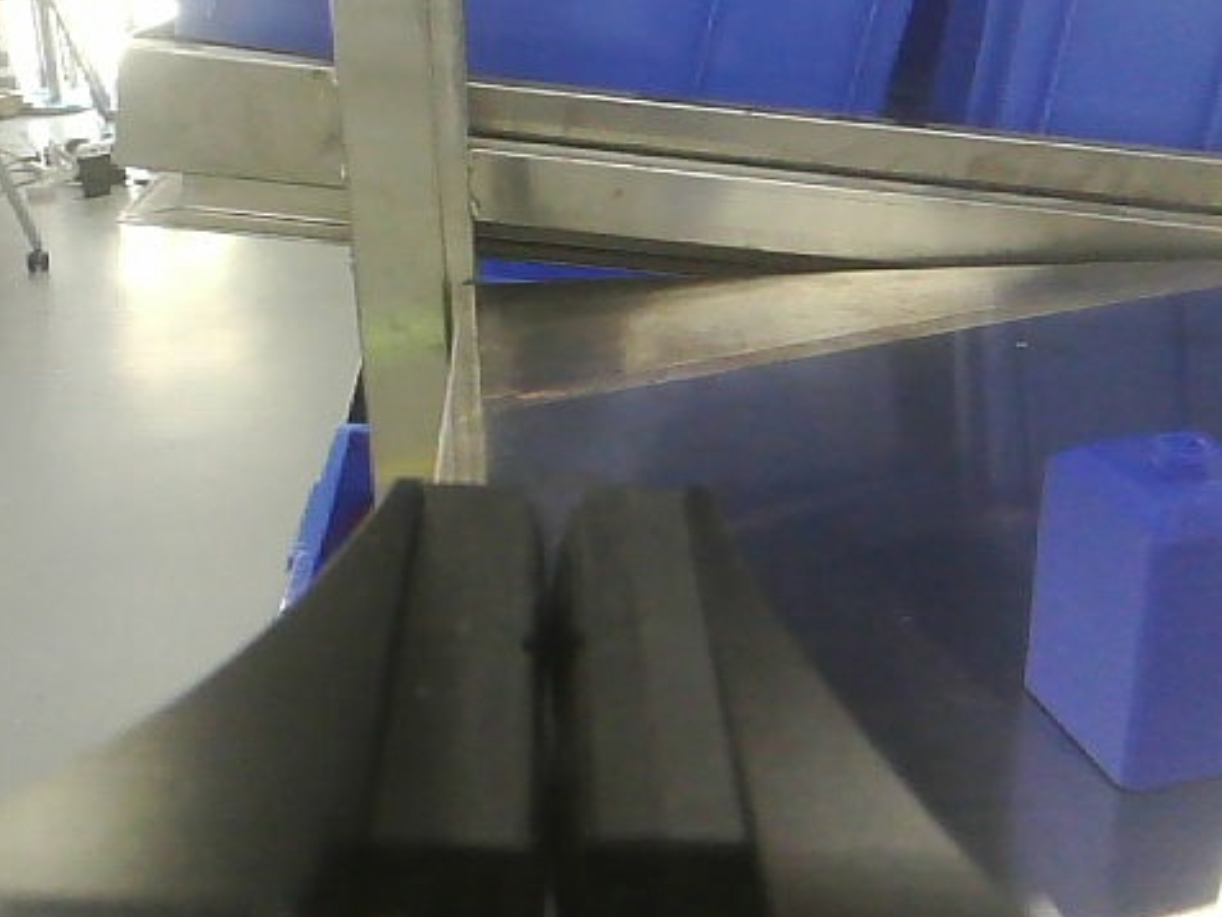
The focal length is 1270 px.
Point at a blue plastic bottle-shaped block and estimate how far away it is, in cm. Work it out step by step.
Location: (1174, 553)
Edge pixels: (1150, 787), (1189, 435)
Span in pixels = √((1189 - 1150)² + (787 - 435)²) = 354 px
Actual span ≈ 8.5 cm
Depth = focal length × actual span / span in pixels = 1270 × 8.5 / 354 = 30.5 cm
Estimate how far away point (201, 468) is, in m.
2.038
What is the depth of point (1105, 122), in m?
0.740
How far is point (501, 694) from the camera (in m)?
0.082
